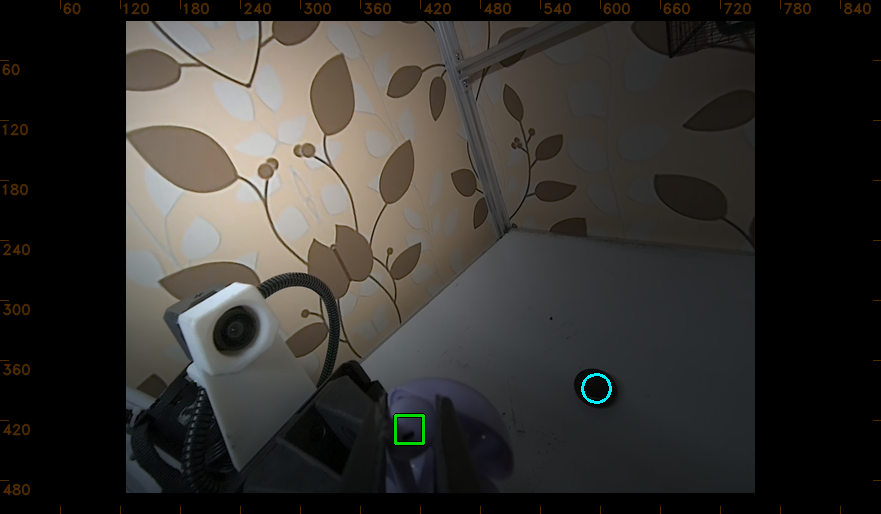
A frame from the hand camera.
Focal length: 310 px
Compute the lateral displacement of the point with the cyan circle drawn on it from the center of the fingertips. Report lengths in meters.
right: 0.246 m
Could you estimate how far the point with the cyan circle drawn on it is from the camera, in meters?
0.401 m
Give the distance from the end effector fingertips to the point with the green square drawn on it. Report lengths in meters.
0.003 m
